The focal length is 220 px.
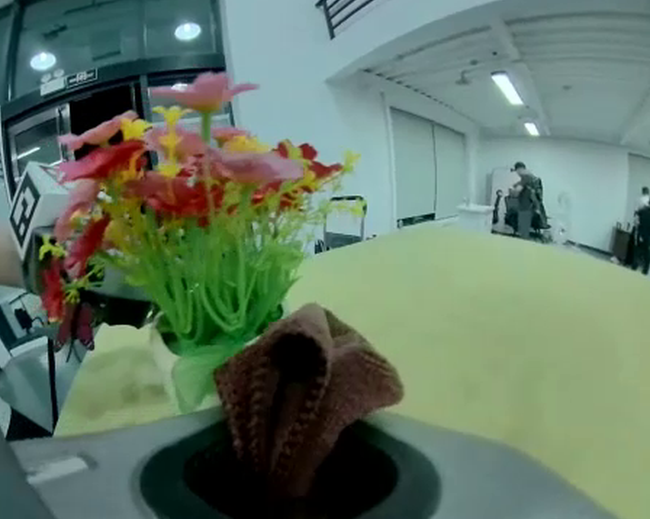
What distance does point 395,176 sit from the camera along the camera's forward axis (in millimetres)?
3661

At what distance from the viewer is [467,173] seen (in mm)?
5375

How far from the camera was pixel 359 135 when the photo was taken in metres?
3.048

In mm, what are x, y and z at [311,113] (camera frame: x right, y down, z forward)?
(-129, -1831, 2550)

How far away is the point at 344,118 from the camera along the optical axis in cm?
284.5

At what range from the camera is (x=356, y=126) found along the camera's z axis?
2.988 metres

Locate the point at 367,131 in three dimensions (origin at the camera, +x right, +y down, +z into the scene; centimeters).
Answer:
(66.6, -192.1, 313.2)

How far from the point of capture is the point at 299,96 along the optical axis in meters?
2.410

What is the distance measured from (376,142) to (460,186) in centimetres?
342.8

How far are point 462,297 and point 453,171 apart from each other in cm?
600.9

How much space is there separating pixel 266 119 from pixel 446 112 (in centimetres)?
414.8

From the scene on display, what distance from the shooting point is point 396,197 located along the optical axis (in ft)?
13.182

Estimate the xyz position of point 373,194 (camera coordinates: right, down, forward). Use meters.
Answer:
(0.769, -1.018, 3.457)

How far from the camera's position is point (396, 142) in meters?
3.726

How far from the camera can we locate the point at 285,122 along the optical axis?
7.834 ft
